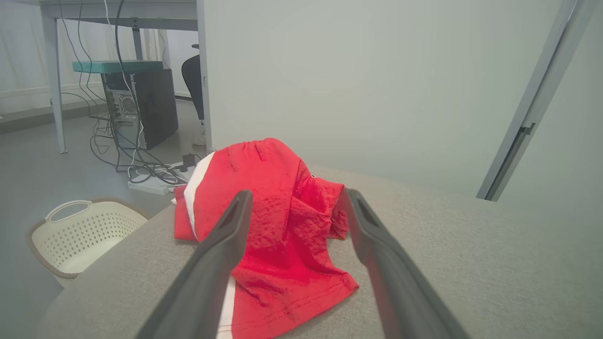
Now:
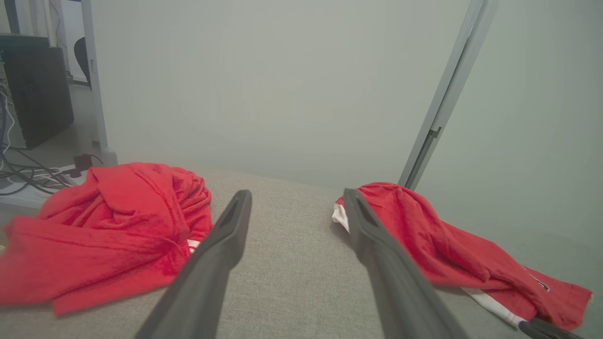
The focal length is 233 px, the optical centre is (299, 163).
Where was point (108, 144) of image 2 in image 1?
[212, 144]
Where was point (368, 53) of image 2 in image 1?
[448, 51]
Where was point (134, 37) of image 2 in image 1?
[236, 56]
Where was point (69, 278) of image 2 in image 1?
hidden
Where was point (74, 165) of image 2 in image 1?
[182, 162]
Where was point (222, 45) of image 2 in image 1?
[307, 57]
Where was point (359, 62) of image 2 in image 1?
[438, 60]
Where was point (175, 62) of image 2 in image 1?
[267, 75]
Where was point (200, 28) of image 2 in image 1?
[288, 44]
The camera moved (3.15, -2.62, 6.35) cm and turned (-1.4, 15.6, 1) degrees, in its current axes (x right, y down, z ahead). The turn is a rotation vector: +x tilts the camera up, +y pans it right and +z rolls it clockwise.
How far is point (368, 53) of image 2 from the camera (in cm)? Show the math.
Same point in image 1: (448, 51)
Lens distortion: small
Corrected for the turn = (448, 51) rotated by (1.4, -15.6, -1) degrees = (370, 56)
Parallax in y = 56 - 53 = 3 px, too small to triangulate
Depth ≈ 60.5 cm
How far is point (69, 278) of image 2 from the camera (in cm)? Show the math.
Same point in image 1: hidden, so can't triangulate
Depth ≈ 18.2 cm
